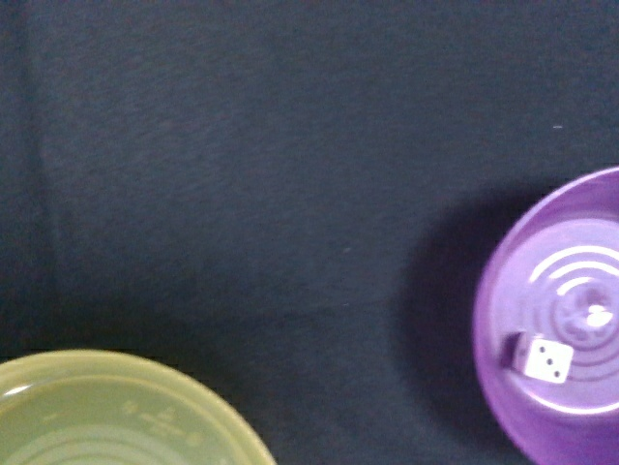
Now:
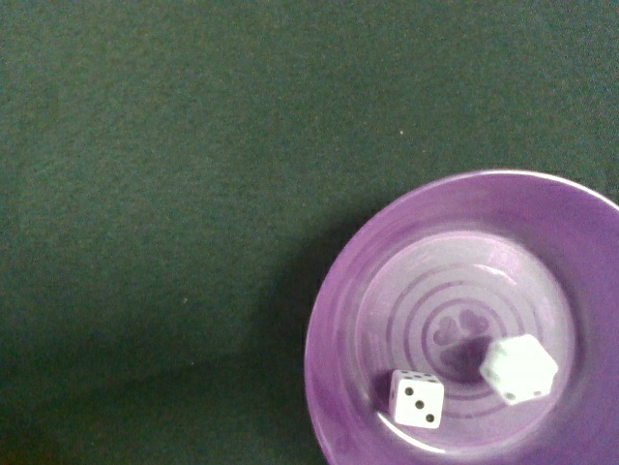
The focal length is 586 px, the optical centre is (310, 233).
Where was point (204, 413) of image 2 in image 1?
[351, 348]
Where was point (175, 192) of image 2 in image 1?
[350, 154]
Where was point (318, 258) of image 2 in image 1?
[467, 227]
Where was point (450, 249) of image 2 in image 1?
[585, 234]
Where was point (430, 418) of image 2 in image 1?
[556, 375]
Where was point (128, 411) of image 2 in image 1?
[286, 338]
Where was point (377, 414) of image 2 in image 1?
[503, 369]
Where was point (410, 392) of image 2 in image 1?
[543, 350]
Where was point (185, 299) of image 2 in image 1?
[346, 249]
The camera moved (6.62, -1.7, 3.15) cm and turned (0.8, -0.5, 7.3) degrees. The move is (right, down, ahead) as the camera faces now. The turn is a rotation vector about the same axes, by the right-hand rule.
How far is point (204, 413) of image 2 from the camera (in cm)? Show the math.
Same point in image 1: (351, 348)
Lens distortion: small
Without the rotation = (351, 348) rotated by (-0.8, 0.5, -7.3) degrees = (371, 350)
Parallax in x = 371 - 204 = 167 px
Pixels from centre = 371 - 310 = 61 px
Depth = (focal length × move right - pixels from centre × move ahead) / parallax = (586 × 6.62 - 61 × 3.15) / 167 = (3879.32 - 192.15) / 167 = 3687.17 / 167 = 22.1 cm
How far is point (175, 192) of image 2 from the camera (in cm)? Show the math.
Same point in image 1: (350, 154)
Lens distortion: small
Without the rotation = (350, 154) rotated by (-0.8, 0.5, -7.3) degrees = (345, 157)
Parallax in x = 345 - 175 = 170 px
Pixels from centre = 345 - 310 = 35 px
Depth = (focal length × move right - pixels from centre × move ahead) / parallax = (586 × 6.62 - 35 × 3.15) / 170 = (3879.32 - 110.25) / 170 = 3769.07 / 170 = 22.2 cm
